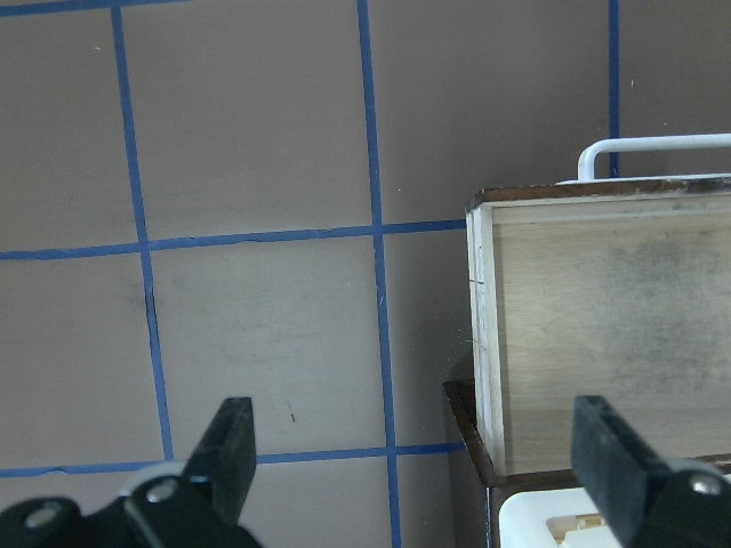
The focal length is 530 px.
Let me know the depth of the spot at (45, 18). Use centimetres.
51.8
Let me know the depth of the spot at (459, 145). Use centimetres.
53.2
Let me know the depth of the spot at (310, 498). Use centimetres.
57.7
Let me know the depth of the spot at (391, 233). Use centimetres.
54.3
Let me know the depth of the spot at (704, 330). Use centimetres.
43.0
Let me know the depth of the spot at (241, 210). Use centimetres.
54.0
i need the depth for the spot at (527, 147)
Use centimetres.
53.2
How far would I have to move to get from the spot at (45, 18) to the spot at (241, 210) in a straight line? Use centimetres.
26.5
